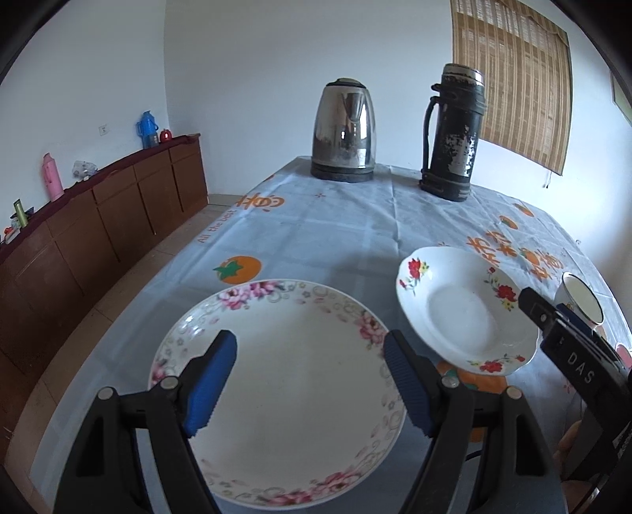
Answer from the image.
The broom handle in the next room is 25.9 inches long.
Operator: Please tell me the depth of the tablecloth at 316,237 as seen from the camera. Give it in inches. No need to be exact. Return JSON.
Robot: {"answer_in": 13}
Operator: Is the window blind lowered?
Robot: Yes, the blind is lowered over the window.
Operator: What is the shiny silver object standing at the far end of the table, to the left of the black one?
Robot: It is a metal electric kettle.
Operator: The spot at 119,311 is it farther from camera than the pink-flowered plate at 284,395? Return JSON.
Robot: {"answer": true}
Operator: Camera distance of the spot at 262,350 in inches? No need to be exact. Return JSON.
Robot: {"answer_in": 7}
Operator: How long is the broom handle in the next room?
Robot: The broom handle is 25.9 inches long.
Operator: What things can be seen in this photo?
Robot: There are two flowered plates, a kettle, a dark flask, a cup, a table with a printed cloth, a long brown cabinet with bottles on it, a window blind and a black gripper.
